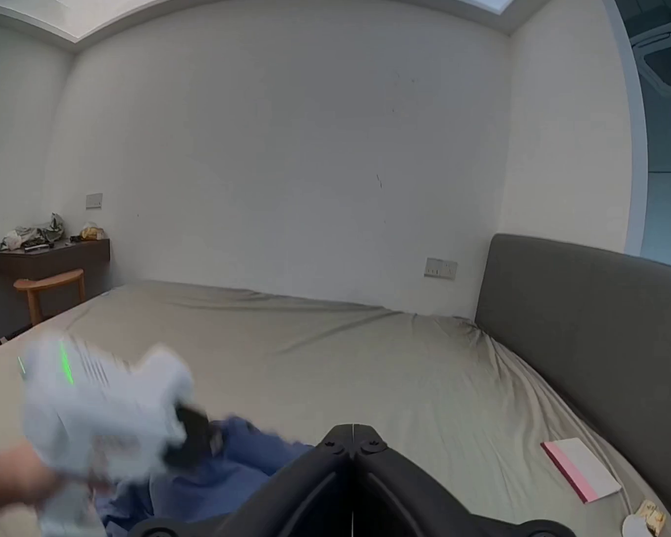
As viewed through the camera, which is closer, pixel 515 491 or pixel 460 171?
pixel 515 491

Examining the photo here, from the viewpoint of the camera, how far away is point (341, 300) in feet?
4.756

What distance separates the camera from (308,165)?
134.9 cm

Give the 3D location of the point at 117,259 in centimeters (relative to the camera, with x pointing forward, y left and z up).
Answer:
(145.3, 140.3, 11.1)

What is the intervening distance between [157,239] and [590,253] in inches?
78.87

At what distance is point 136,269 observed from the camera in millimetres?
1460

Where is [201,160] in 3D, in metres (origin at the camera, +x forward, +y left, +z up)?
(1.354, 0.724, 0.603)

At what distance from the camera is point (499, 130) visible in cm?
127.2

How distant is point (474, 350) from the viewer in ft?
3.293

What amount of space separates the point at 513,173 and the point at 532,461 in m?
1.355

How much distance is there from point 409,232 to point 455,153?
503 mm

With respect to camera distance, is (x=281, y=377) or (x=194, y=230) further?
(x=194, y=230)

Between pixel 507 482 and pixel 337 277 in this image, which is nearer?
pixel 507 482

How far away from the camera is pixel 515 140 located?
4.003ft

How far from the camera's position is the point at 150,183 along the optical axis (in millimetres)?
1377

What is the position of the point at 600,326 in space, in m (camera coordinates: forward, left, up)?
(0.549, -0.768, -0.135)

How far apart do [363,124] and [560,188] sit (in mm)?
960

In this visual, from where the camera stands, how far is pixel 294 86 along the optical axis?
1282mm

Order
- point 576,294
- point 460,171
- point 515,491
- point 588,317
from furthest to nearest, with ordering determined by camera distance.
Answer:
1. point 460,171
2. point 576,294
3. point 588,317
4. point 515,491

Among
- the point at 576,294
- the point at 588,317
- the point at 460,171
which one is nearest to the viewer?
the point at 588,317

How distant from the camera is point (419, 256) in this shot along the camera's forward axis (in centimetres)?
140.0

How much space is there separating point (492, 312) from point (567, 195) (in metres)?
0.659

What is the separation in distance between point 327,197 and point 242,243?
19.46 inches
